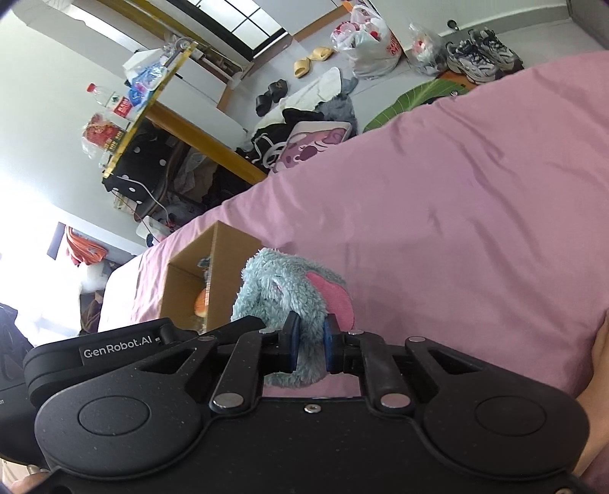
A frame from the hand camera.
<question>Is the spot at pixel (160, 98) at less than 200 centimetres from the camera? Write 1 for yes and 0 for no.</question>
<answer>1</answer>
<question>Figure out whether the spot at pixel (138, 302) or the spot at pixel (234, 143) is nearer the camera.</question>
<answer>the spot at pixel (138, 302)</answer>
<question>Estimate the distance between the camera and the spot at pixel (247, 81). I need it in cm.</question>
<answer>around 215 centimetres</answer>
